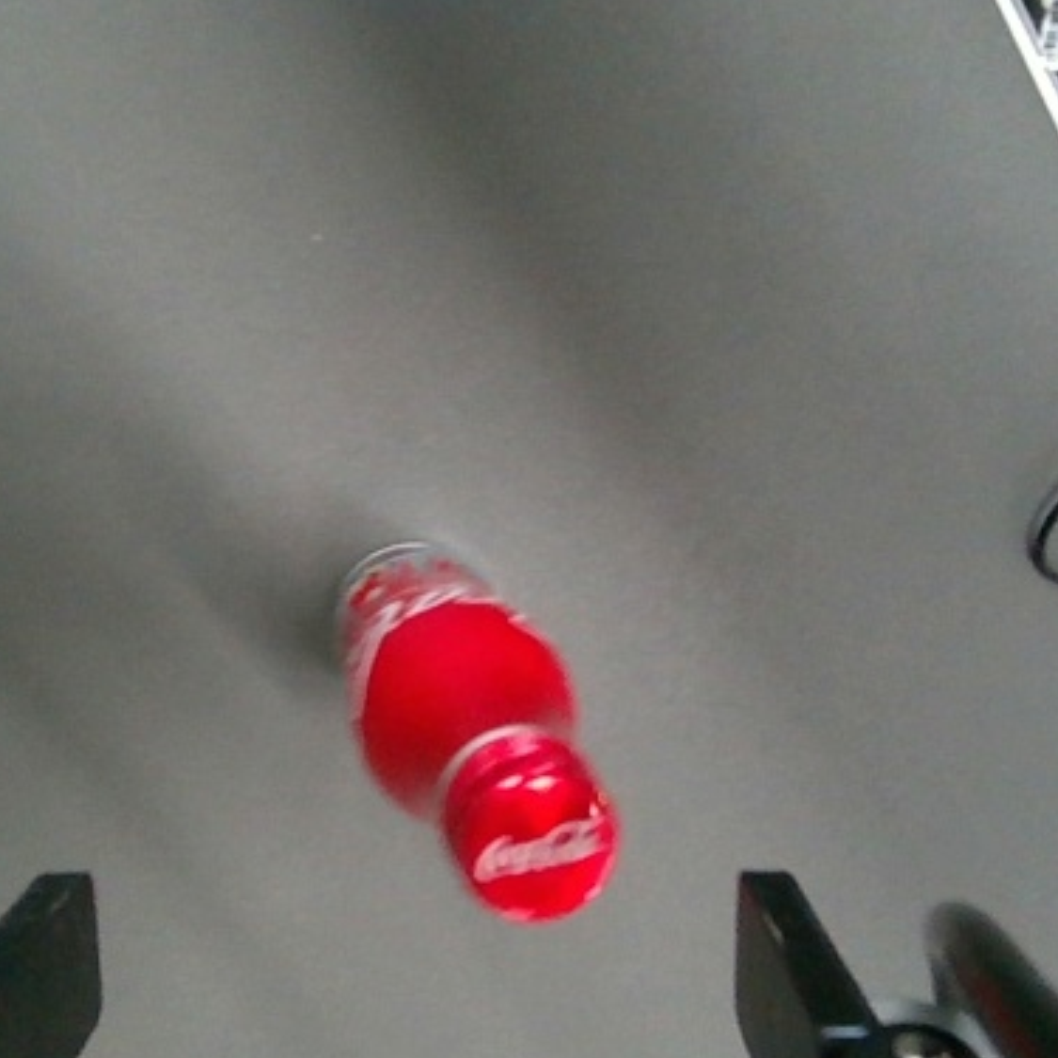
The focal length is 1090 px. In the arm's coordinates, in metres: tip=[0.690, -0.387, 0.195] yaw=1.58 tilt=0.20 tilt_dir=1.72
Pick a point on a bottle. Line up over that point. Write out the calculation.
Bottle: pixel (464, 706)
Going straight down, the gripper lands at: (359, 738)
Offset right in the image ≈ 0.019 m
Offset up in the image ≈ 0.011 m
Image right, in the arm's axes = (cos(yaw), sin(yaw)) = (cos(1.58), sin(1.58)) = (-0.009, 1.000)
Image up, in the arm's axes = (-sin(yaw), cos(yaw)) = (-1.000, -0.009)
Move = offset right * image right + offset up * image up = 0.019 * (-0.009, 1.000) + 0.011 * (-1.000, -0.009) = (-0.011, 0.019) m
Goal = tip + move = (0.690, -0.387) + (-0.011, 0.019) = (0.679, -0.368) m
Distance to move = sqrt((-0.011)^2 + 0.019^2) = 0.022 m
Lined up to begin with (within 0.02 m)? 0.022 >= 0.02, so no
